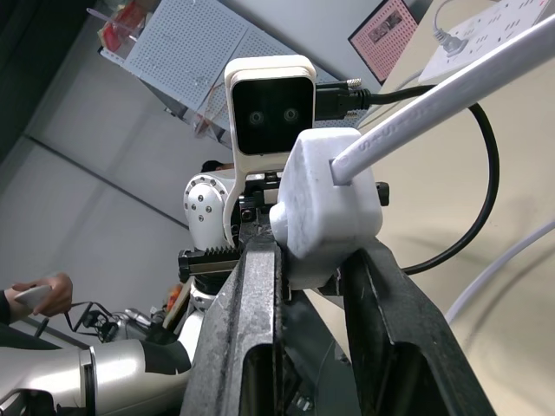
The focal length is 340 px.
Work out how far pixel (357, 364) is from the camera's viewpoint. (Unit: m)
about 0.074 metres
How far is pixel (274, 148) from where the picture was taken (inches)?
about 7.1 inches
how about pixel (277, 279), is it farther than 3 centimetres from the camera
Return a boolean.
true
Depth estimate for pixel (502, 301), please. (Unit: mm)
about 243 millimetres
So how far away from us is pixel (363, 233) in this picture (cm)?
about 7.2 centimetres
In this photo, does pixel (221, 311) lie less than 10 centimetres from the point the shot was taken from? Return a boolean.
true
